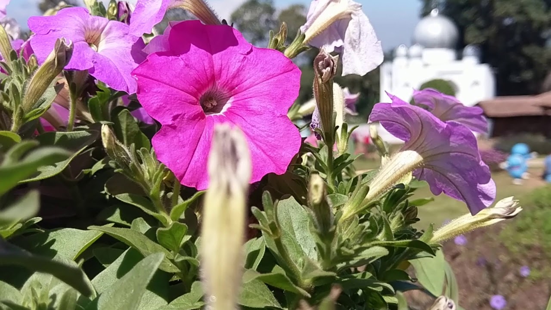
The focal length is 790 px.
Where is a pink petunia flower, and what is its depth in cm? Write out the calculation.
Location: (218, 98)
Edges: (139, 65), (299, 137)
Span in pixels = √((299 - 139)² + (137 - 65)²) = 175 px
True span ≈ 7.8 cm
Depth = focal length × true span / span in pixels = 790 × 7.8 / 175 = 35.2 cm
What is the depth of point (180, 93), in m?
0.350
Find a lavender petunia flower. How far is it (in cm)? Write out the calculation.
Location: (438, 153)
Edges: (377, 103), (493, 200)
Span in pixels = √((493 - 377)² + (200 - 103)²) = 151 px
True span ≈ 6.8 cm
Depth = focal length × true span / span in pixels = 790 × 6.8 / 151 = 35.6 cm
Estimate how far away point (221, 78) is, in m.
0.353
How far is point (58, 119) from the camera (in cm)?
36.8
